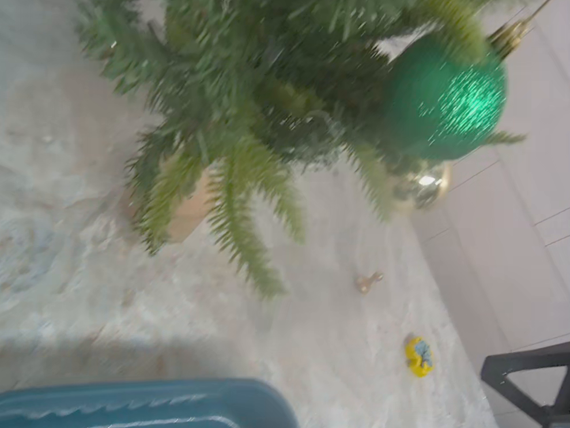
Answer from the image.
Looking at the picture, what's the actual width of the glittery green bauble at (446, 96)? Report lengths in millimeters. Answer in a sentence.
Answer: The width of the glittery green bauble at (446, 96) is 54 mm.
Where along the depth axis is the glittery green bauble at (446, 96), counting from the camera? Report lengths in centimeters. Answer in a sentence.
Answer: From where the picture was taken, the glittery green bauble at (446, 96) is about 17.4 cm away.
